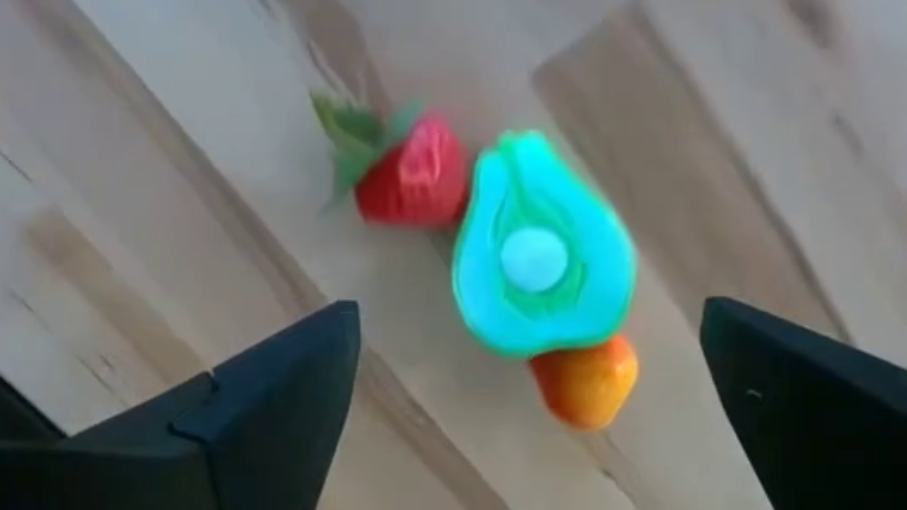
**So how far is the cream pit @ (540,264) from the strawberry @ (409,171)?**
I'd say 4.1 cm.

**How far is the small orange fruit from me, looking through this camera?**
Estimated at 15.2 cm.

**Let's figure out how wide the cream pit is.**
I'd estimate 1.7 cm.

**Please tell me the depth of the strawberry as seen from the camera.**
13.6 cm or so.

